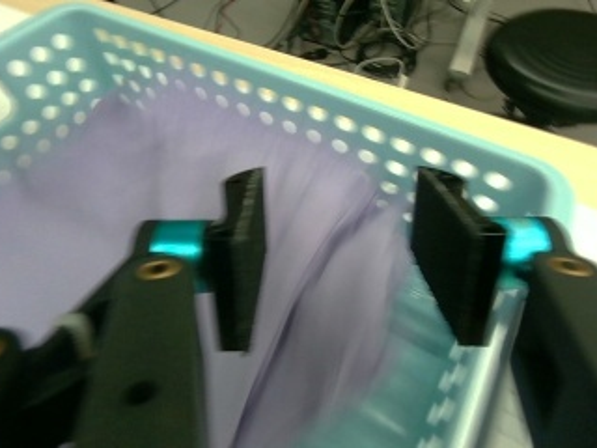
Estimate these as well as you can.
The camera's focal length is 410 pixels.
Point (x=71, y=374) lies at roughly 6.1cm from the camera.
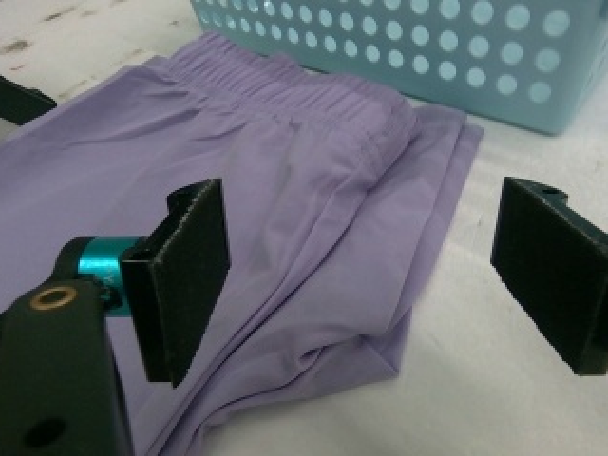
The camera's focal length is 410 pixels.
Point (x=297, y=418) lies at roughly 12.9cm from the camera.
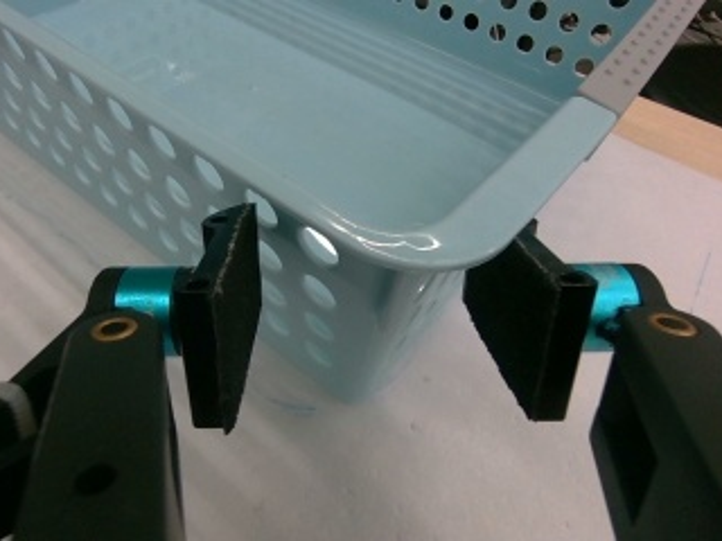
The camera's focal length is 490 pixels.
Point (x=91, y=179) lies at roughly 16.4cm from the camera.
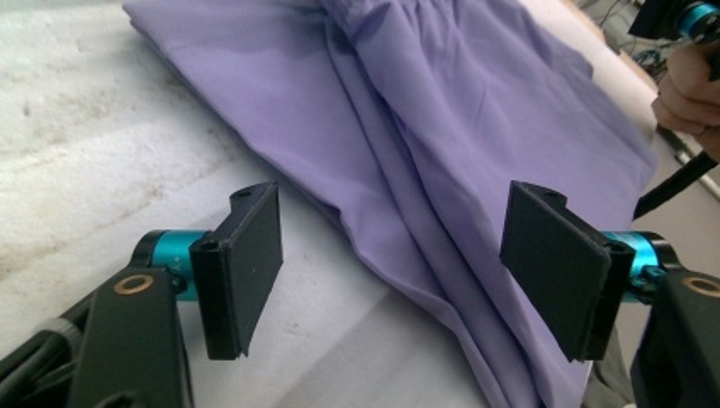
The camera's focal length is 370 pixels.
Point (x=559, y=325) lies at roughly 7.8cm from the camera.
